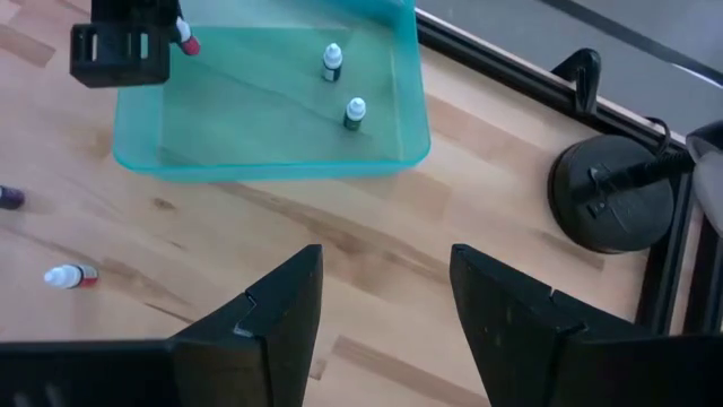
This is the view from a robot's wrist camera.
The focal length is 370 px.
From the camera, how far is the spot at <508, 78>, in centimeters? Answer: 41.1 cm from the camera.
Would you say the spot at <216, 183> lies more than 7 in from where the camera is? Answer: yep
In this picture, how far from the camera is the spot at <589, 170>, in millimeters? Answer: About 377 mm from the camera.
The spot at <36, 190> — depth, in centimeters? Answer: Approximately 32.7 cm.
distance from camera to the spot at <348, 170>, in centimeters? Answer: It's roughly 33.7 cm from the lens.
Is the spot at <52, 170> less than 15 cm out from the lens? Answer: nope
